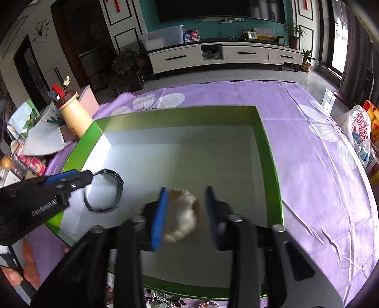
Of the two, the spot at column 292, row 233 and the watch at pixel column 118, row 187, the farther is the watch at pixel column 118, row 187.
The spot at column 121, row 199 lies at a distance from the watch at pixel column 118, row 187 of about two centimetres.
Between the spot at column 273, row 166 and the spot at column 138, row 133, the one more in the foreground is the spot at column 273, row 166.
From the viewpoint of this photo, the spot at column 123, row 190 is twenty-one centimetres away.
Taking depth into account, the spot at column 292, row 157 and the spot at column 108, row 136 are thirty-four centimetres apart.
